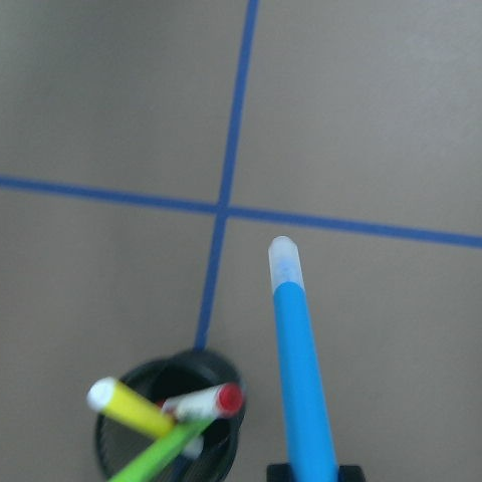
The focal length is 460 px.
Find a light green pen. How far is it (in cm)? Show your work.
Position in the image: (166, 449)
Edge pixels: (154, 442), (170, 461)
Apparent size = sqrt((170 - 154)^2 + (461 - 442)^2) = 25 px
True size ≈ 1.5 cm
Depth = focal length * true size / apparent size = 460 * 1.5 / 25 = 27.6 cm
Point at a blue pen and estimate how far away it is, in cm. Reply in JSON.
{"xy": [310, 451], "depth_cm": 14.6}
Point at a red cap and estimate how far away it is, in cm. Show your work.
Position in the image: (230, 394)
Edge pixels: (230, 383), (230, 416)
Apparent size = 416 - 383 = 33 px
True size ≈ 1.9 cm
Depth = focal length * true size / apparent size = 460 * 1.9 / 33 = 26.5 cm
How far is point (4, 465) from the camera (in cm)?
36.6
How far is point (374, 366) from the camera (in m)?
0.378
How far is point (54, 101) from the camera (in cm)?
42.2
